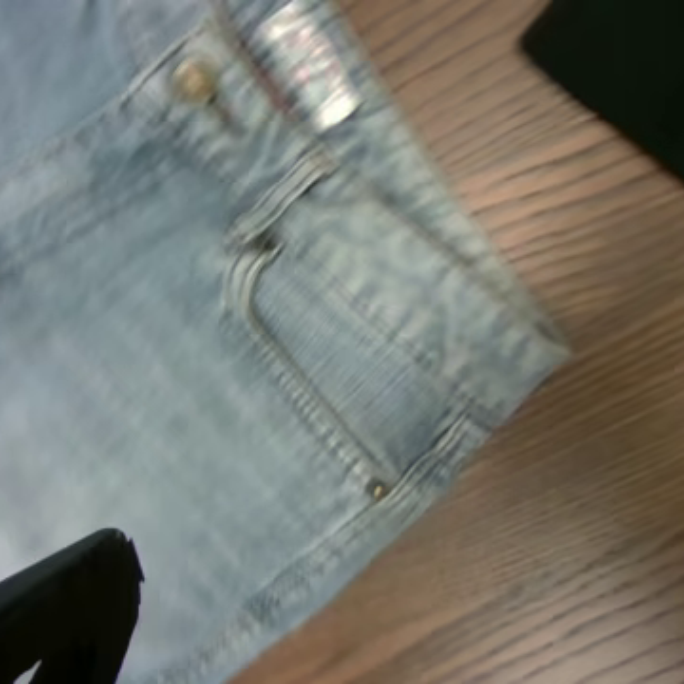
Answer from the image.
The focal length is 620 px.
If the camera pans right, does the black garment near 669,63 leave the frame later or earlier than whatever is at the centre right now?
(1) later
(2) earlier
1
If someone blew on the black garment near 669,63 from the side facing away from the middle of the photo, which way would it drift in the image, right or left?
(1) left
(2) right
1
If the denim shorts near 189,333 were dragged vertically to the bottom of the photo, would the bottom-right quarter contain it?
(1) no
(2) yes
1
